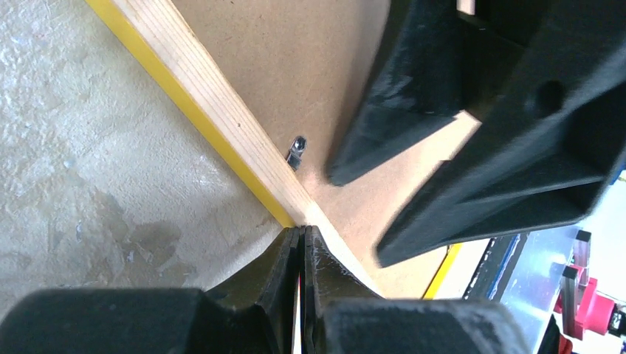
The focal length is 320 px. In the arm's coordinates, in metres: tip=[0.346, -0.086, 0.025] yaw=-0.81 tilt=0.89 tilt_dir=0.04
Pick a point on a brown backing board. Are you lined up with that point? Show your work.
Brown backing board: at (292, 48)
Where the gripper would land, going straight down: (280, 223)
Offset right in the image ≈ 0.001 m
Offset up in the image ≈ 0.083 m
Image right, in the arm's axes = (cos(yaw), sin(yaw)) = (cos(-0.81), sin(-0.81)) = (0.689, -0.724)
Image up, in the arm's axes = (-sin(yaw), cos(yaw)) = (0.724, 0.689)
Move = offset right × image right + offset up × image up = 0.001 × (0.689, -0.724) + 0.083 × (0.724, 0.689) = (0.061, 0.056) m
New position = tip + move = (0.346, -0.086) + (0.061, 0.056) = (0.407, -0.030) m
Length of the move = √(0.061² + 0.056²) = 0.083 m
Lined up (within 0.02 m)? 0.083 ≥ 0.02, so no
